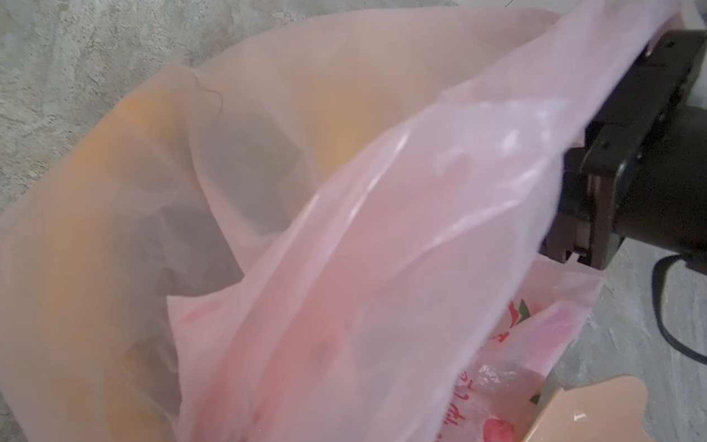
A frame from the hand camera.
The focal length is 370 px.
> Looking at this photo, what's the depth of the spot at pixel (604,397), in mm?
279
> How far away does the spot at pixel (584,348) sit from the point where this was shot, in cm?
39.5
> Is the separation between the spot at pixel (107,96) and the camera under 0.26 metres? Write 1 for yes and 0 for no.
1
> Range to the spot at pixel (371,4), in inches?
14.5
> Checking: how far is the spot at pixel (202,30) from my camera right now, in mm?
239
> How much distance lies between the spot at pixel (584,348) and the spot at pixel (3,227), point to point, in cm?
45.4
